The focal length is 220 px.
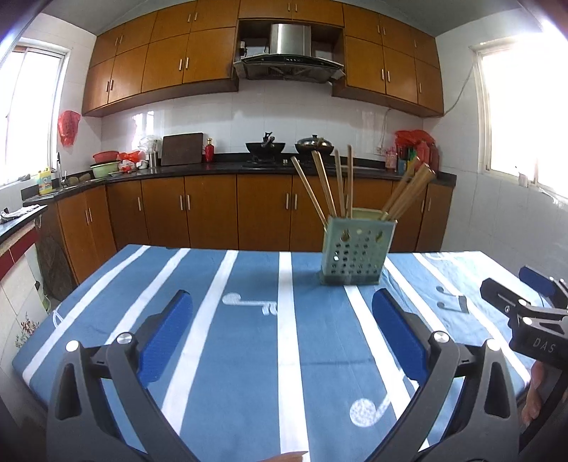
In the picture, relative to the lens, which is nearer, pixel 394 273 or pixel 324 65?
pixel 394 273

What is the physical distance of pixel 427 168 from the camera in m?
0.294

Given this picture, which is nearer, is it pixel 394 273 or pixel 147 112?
pixel 394 273

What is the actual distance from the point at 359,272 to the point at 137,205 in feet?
5.409

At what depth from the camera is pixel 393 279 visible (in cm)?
44.0

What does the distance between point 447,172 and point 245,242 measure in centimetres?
199.0

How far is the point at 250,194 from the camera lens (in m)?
1.464

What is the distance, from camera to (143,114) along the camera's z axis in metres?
1.645

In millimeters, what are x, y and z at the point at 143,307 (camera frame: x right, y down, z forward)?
(-246, 133, 310)

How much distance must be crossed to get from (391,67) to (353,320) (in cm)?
207.7

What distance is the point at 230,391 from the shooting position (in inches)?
7.75

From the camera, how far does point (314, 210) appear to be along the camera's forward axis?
1.547 meters

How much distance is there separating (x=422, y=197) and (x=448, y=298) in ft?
5.026

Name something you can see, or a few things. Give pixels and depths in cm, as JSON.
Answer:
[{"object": "cutting board", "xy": [182, 149], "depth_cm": 175.7}, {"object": "blue striped tablecloth", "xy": [249, 355], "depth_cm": 25.3}, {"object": "kitchen counter", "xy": [231, 167], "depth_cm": 145.5}, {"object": "pale green perforated utensil holder", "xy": [357, 254], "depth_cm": 39.6}]

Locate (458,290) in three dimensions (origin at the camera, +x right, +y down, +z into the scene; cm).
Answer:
(41.1, 13.7, 37.7)

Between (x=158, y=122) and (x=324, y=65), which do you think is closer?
(x=324, y=65)

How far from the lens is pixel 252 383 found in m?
0.211

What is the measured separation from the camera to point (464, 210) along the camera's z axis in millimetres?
1438
